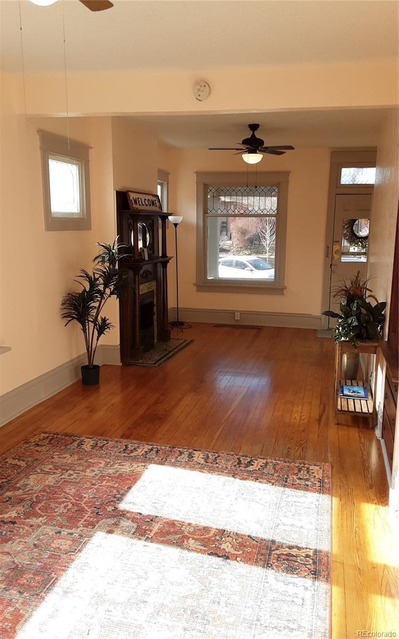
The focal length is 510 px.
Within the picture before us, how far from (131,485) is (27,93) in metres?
3.14

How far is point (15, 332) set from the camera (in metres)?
4.27

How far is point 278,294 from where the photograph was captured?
814 cm

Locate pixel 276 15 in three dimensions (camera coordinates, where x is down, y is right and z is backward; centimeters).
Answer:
(-162, 41, -271)

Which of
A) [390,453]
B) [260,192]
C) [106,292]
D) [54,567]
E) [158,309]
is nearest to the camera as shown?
[54,567]

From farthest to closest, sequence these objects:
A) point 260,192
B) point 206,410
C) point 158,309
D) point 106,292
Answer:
point 260,192 → point 158,309 → point 106,292 → point 206,410

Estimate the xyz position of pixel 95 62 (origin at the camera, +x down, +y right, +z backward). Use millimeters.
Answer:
(-1810, -737, -3576)

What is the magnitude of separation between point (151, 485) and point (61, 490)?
1.82ft

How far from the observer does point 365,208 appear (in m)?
7.60

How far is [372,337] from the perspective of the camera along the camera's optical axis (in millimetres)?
4152

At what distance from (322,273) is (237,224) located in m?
1.57

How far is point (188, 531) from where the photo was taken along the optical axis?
2748mm

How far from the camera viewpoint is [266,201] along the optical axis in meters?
7.98

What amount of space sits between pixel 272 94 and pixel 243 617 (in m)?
3.25

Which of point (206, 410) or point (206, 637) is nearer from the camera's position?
point (206, 637)

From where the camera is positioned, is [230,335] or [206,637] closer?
[206,637]

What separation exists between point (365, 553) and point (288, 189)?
20.2 feet

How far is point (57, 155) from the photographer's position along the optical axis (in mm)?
4801

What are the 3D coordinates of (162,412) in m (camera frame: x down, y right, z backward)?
(0.82, -0.33, -4.48)

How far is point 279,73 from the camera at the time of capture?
142 inches

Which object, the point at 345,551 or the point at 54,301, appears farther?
the point at 54,301

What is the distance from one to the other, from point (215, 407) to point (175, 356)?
5.92ft

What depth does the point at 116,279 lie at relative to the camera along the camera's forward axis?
5047 millimetres
